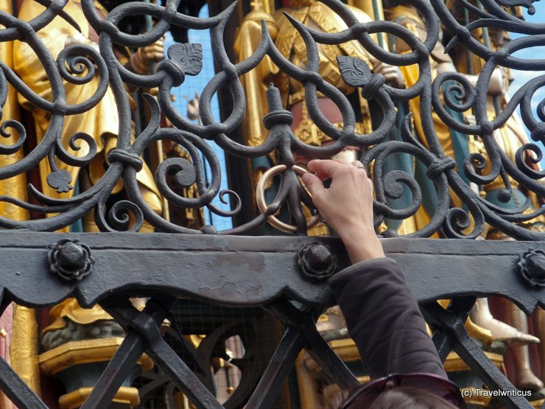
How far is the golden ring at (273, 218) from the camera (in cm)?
249.2
